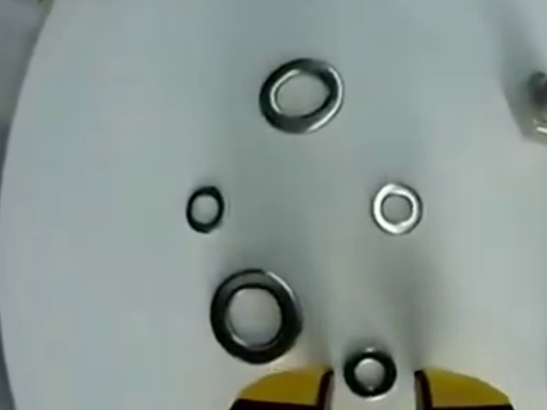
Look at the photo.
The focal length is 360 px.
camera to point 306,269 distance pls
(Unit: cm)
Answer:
13.0 cm
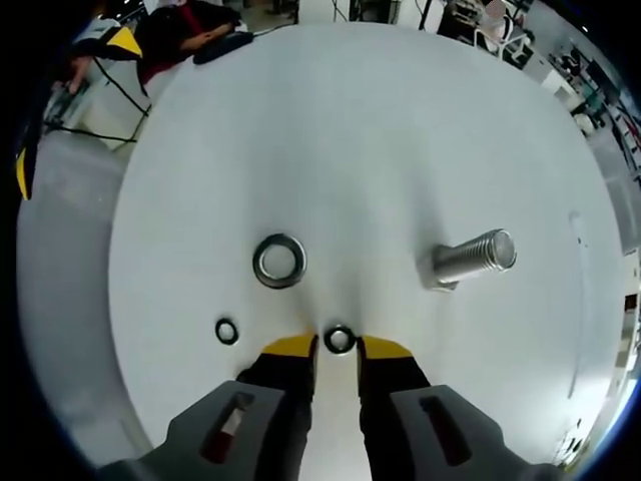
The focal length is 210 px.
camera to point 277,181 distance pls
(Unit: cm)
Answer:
14.6 cm
